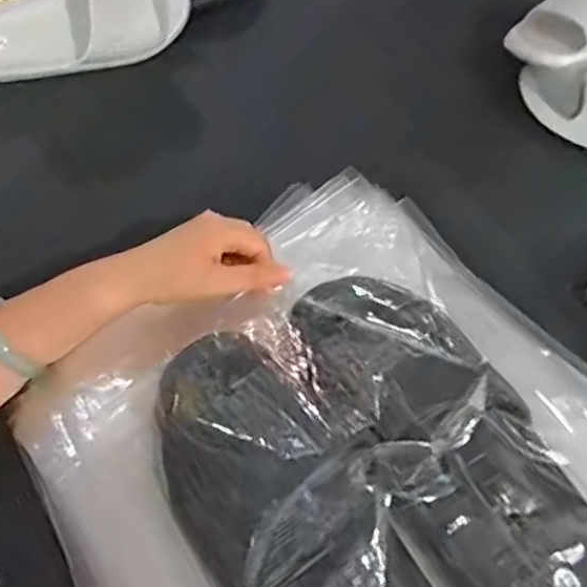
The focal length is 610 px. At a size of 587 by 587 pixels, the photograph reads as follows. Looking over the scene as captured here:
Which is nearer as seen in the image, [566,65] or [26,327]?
[26,327]

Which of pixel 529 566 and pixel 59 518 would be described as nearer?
pixel 529 566

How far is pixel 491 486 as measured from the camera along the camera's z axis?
0.36 meters

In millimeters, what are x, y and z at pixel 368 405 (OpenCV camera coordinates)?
(38, 59, 360)

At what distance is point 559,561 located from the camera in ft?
1.08

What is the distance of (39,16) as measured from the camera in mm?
573

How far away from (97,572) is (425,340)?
9.56 inches

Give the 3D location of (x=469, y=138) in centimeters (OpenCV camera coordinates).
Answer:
(19.5, -17.9, 69.6)

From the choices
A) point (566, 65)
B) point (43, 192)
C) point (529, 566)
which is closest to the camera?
point (529, 566)

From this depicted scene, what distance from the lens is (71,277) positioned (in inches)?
16.47

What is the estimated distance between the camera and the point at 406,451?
1.148ft

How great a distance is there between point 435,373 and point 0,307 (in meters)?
0.29

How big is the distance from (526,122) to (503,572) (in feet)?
1.62

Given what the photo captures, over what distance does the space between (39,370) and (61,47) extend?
0.35 m

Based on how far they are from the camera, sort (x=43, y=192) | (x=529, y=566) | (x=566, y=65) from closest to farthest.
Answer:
(x=529, y=566) < (x=566, y=65) < (x=43, y=192)

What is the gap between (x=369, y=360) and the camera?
0.38 metres

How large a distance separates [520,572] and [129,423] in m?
0.23

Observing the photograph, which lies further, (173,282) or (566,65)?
(566,65)

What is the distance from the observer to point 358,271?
466 millimetres

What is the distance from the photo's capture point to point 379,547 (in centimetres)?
34.5

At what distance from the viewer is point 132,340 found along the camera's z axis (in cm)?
45.3

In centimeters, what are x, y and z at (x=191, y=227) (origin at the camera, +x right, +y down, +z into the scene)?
(-7.6, -5.0, 43.4)

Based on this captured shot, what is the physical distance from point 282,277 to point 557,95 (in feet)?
1.35
